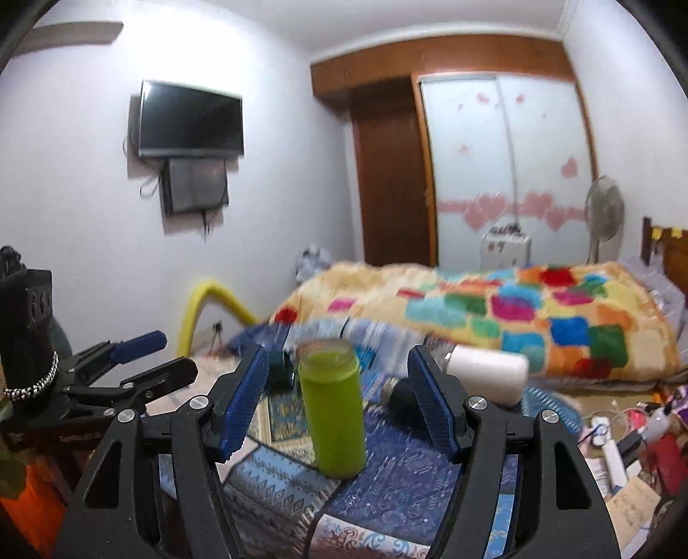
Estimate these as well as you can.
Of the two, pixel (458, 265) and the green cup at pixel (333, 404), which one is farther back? pixel (458, 265)
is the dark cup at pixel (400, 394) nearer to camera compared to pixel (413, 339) yes
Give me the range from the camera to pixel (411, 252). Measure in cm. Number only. 285
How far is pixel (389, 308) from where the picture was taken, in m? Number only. 0.77
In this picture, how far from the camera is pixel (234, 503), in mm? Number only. 242
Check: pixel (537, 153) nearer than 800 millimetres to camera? no
